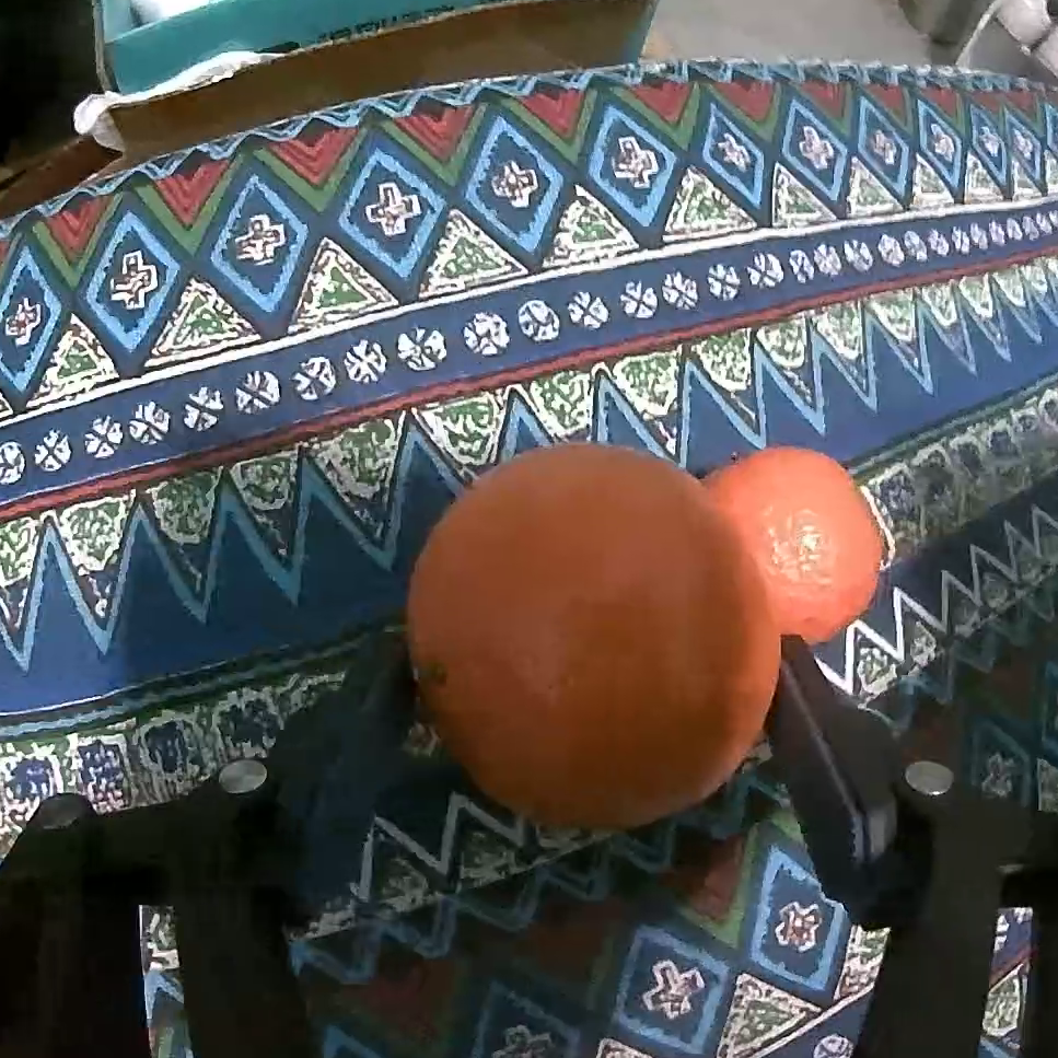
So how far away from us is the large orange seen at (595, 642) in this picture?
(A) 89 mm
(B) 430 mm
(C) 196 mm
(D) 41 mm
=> A
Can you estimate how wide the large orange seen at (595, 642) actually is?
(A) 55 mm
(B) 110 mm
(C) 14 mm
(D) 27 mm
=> A
